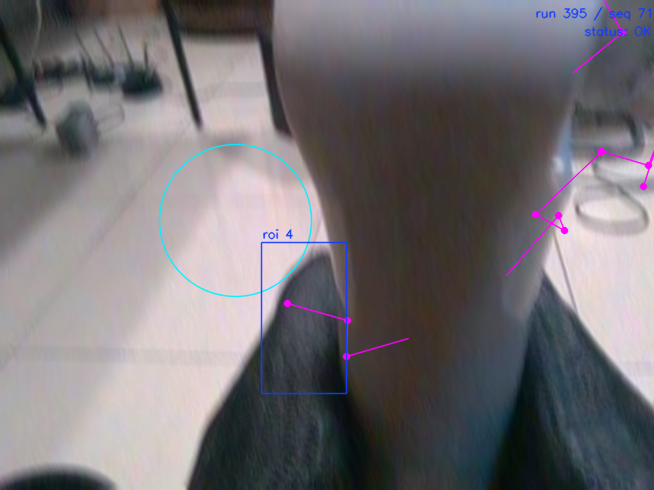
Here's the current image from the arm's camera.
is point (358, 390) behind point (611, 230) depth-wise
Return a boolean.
False
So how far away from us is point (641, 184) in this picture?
51.3in.
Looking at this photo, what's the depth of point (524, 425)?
2.4in.
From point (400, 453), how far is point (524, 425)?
0.5in.
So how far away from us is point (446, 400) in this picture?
2.3in.
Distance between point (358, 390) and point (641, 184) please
56.3in.
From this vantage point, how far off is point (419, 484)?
2.5in.
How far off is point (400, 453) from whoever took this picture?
2.5in.
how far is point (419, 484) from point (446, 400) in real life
0.5in.
